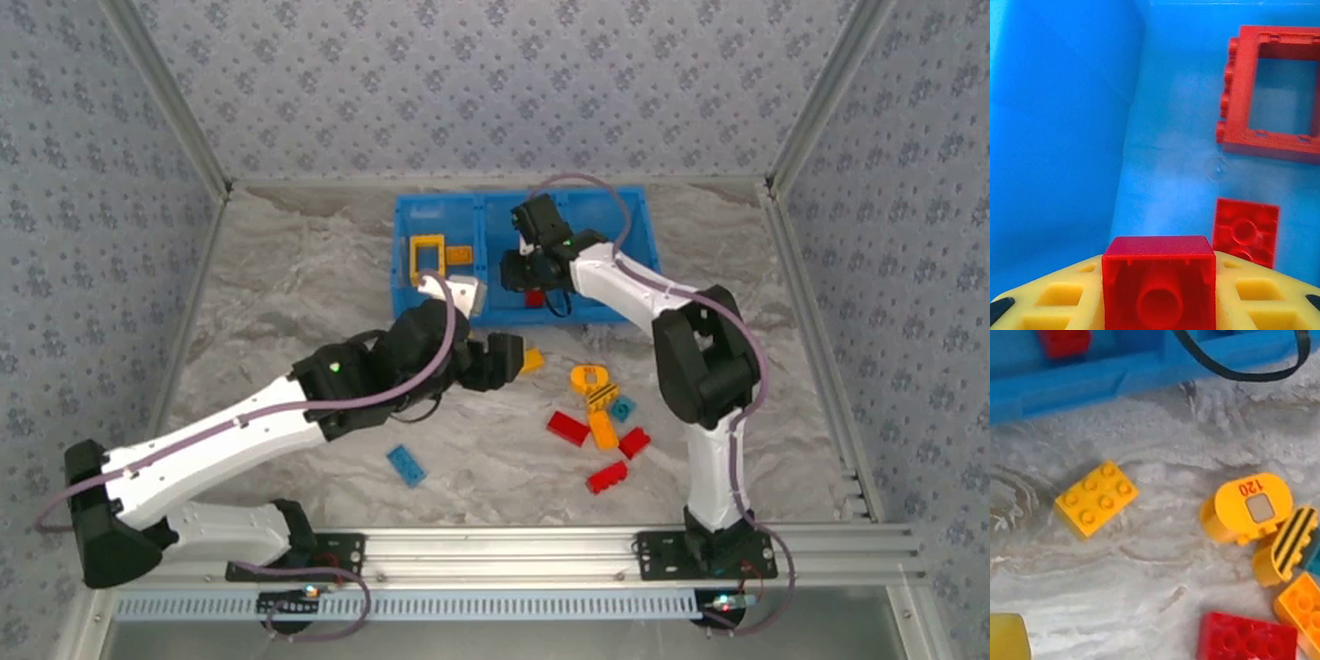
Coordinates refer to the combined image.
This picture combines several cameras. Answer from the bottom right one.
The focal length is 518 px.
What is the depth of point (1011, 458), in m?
0.35
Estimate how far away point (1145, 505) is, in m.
0.37
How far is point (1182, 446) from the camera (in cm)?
40.1
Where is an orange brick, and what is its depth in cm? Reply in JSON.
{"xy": [1318, 621], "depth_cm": 36.7}
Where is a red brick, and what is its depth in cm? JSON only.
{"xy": [1248, 642], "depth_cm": 33.9}
